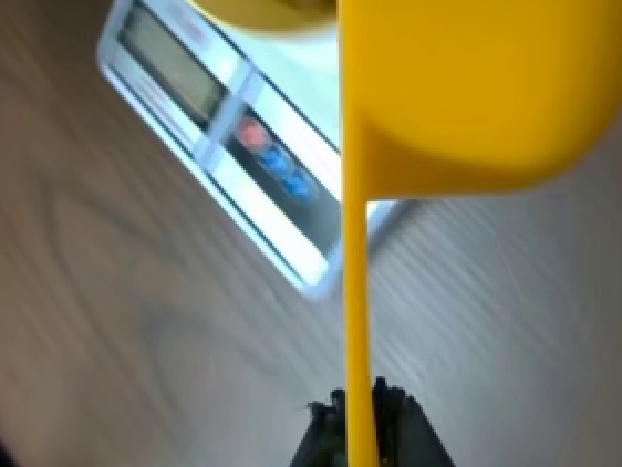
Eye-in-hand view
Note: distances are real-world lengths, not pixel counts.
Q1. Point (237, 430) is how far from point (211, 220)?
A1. Estimated: 101 mm.

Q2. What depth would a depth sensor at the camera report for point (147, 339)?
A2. Around 366 mm.

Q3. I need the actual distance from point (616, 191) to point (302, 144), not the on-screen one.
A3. About 114 mm.

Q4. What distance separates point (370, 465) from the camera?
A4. Approximately 72 mm.

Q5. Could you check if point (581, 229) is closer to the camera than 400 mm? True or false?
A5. true

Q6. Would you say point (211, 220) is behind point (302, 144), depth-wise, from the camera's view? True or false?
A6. true

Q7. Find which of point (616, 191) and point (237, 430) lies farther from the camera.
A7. Point (237, 430), I'd say.

